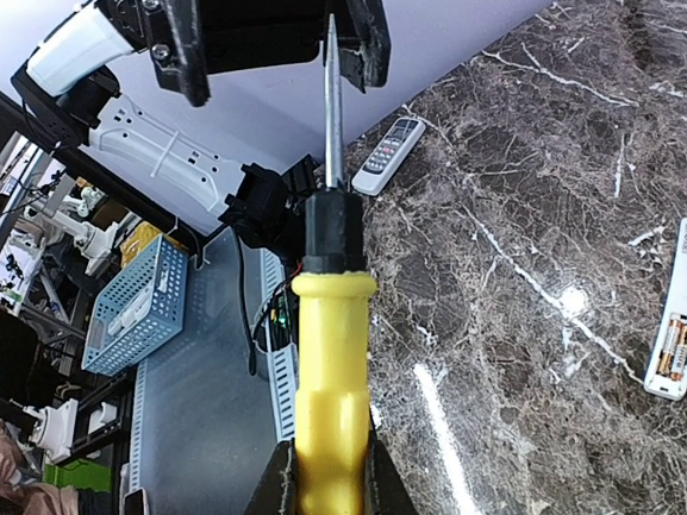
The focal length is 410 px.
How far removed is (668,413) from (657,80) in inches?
14.48

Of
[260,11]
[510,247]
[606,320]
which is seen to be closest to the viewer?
[260,11]

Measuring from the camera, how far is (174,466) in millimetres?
525

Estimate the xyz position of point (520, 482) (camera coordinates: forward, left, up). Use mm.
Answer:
(273, -144, -180)

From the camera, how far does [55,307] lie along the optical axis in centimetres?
281.9

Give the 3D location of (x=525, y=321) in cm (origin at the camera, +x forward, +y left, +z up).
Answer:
(34.3, -16.5, -5.8)

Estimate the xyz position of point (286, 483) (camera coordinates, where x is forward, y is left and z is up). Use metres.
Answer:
(0.070, 0.011, -0.044)

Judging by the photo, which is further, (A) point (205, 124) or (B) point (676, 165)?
(A) point (205, 124)

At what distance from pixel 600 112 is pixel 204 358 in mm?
653

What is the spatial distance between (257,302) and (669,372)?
1.702 feet

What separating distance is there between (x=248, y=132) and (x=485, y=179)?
0.421 metres

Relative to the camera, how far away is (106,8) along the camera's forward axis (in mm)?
222

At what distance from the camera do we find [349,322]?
0.084 metres

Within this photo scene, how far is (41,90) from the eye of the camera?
12.77 inches

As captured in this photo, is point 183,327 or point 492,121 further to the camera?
point 183,327

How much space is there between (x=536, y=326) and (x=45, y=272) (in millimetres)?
3730

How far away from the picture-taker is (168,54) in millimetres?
134

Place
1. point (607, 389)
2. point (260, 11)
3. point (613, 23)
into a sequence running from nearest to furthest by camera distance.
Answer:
1. point (260, 11)
2. point (607, 389)
3. point (613, 23)

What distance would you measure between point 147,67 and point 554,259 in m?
0.628

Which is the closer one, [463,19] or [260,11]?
[260,11]

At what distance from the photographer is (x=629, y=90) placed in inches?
14.64

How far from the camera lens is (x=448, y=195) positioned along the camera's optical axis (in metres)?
0.476

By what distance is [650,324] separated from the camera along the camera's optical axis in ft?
0.876
